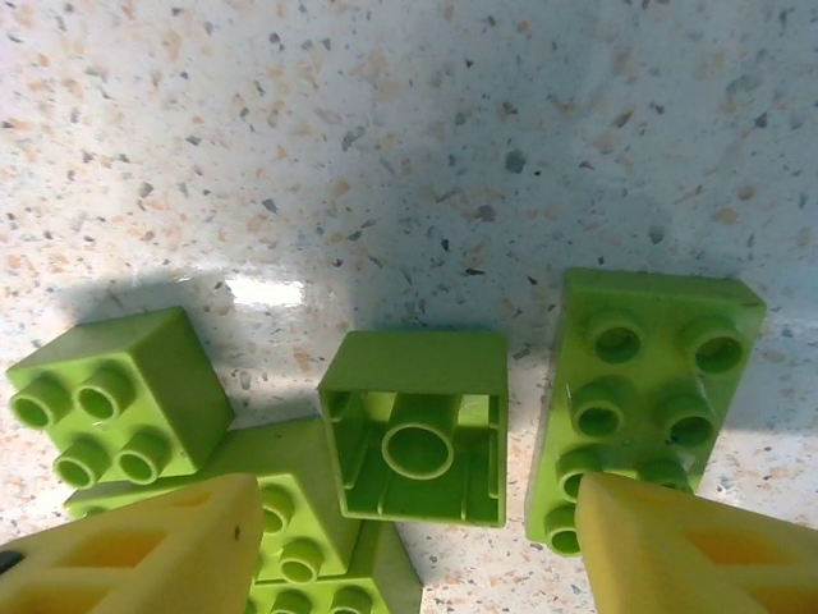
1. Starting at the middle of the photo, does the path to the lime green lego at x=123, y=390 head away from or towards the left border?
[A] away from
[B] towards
B
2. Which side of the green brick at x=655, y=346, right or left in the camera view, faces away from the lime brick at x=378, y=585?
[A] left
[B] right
B
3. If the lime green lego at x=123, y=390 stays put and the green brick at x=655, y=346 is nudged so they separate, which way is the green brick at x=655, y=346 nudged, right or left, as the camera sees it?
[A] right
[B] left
A
